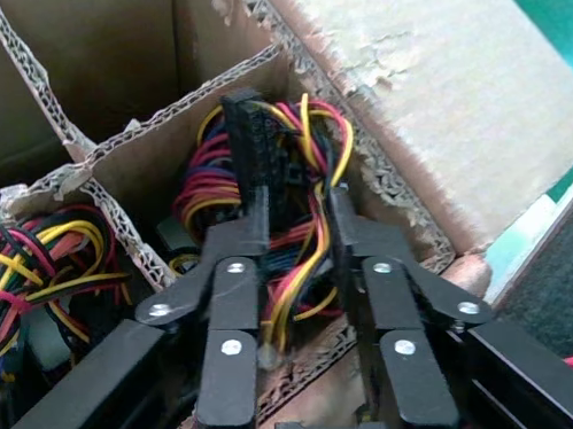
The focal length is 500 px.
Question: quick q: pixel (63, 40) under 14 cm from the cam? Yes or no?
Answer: no

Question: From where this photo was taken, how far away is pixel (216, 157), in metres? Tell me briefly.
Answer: The range from the camera to pixel (216, 157) is 0.165 m.

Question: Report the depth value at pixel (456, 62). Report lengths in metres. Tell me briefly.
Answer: The estimated depth of pixel (456, 62) from the camera is 0.179 m.

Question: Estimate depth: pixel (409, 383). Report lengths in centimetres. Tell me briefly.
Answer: Measured from the camera, pixel (409, 383) is 7.8 cm away.

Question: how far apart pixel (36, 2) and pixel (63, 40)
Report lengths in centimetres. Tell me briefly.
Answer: Going straight from pixel (36, 2) to pixel (63, 40) covers 2.4 cm.

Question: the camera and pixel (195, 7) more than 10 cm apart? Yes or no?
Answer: yes

